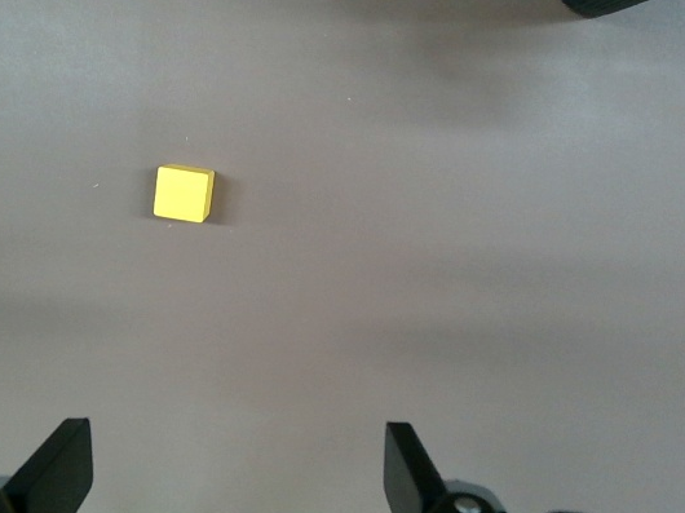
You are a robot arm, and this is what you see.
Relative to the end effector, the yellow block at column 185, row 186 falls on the left.
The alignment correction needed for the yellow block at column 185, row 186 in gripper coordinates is 7.5 cm left and 8.6 cm up.
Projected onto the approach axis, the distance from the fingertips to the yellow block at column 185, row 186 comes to 33.9 cm.
